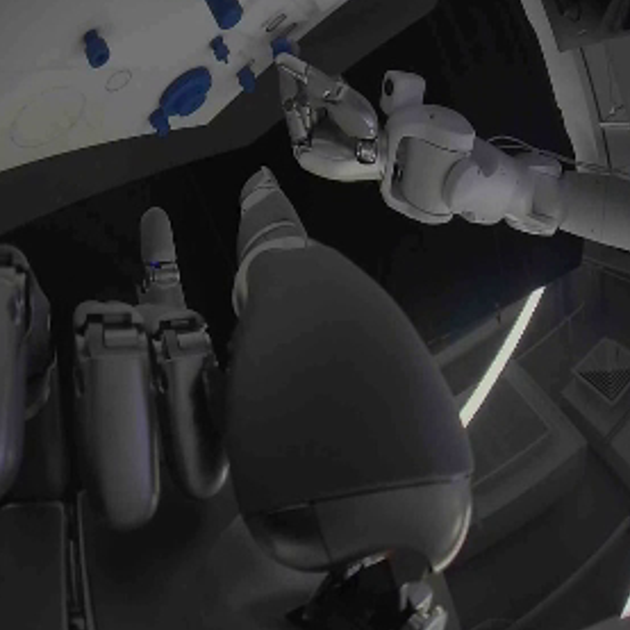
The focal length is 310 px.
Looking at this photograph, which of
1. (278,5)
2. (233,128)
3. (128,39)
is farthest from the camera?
(233,128)

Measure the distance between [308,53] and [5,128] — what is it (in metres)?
0.439

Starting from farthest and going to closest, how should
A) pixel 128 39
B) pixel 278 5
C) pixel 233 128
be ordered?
pixel 233 128 → pixel 278 5 → pixel 128 39

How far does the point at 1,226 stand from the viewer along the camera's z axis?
0.682ft

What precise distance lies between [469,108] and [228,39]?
1.316 metres

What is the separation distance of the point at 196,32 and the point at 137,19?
8.9 centimetres

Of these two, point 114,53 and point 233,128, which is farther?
point 233,128

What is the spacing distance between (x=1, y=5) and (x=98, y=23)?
62mm

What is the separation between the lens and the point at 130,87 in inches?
7.83

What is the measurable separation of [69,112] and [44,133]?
0.025m

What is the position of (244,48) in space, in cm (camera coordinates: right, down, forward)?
(-6.6, -23.6, 27.9)

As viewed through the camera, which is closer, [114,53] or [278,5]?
[114,53]

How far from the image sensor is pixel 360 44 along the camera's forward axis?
1.772ft

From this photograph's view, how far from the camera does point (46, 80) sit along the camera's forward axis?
0.116 metres

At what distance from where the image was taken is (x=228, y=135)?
57.2 cm

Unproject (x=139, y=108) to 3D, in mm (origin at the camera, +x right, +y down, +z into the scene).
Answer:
(-169, -168, 241)

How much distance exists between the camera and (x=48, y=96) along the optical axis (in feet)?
0.423

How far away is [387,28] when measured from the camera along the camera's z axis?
54.2 centimetres

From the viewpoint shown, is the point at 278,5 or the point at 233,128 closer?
the point at 278,5

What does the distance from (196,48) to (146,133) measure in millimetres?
128

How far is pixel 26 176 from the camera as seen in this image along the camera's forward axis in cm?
18.2

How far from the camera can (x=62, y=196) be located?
0.276m

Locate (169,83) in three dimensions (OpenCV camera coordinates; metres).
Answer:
(-0.135, -0.185, 0.239)
